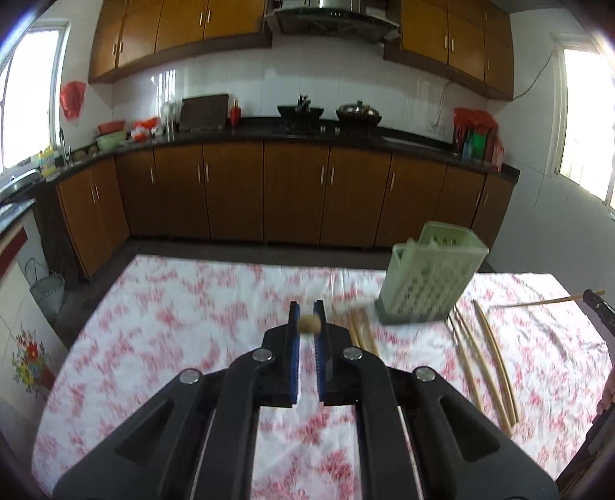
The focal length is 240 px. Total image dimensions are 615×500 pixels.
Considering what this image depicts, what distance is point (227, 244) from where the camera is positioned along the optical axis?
157.2 cm

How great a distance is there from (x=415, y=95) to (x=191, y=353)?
2.108 m

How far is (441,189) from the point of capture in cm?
133.2

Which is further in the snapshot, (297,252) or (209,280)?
(297,252)

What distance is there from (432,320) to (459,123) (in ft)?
6.386

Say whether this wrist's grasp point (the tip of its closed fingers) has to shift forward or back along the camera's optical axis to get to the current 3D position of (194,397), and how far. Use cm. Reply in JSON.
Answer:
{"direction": "back", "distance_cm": 7.6}

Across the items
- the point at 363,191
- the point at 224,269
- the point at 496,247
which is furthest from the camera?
the point at 496,247

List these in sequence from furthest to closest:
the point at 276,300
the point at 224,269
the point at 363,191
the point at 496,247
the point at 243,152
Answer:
the point at 496,247, the point at 363,191, the point at 243,152, the point at 224,269, the point at 276,300

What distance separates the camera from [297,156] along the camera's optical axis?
1.250 metres

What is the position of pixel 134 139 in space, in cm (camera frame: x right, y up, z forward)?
(-141.4, 92.0, 140.7)

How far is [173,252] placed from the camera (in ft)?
4.751

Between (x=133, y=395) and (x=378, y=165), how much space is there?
142.6 centimetres

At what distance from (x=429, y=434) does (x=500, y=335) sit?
40.7 cm

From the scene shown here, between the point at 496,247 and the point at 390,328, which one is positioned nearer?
the point at 390,328

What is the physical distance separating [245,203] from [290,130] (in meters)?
0.529

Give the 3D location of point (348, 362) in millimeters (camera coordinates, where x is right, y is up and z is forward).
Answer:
(14, -38, 73)

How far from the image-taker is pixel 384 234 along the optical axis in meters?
1.522

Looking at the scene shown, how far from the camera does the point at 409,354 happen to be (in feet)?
0.902

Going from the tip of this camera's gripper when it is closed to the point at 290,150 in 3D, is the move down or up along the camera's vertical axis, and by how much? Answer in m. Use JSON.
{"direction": "up", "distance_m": 0.591}

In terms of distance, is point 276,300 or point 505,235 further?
point 505,235

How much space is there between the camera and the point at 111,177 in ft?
3.852

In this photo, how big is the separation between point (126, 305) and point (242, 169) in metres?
1.138

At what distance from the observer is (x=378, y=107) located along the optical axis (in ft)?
5.053

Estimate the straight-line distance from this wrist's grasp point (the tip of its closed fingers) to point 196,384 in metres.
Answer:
0.079

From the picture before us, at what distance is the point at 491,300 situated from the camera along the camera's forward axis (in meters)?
0.366

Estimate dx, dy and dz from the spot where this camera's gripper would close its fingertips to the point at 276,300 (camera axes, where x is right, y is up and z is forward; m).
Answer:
(-0.044, -0.040, 0.216)

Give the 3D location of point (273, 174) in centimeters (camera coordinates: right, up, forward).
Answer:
(-18.4, 43.9, 130.0)
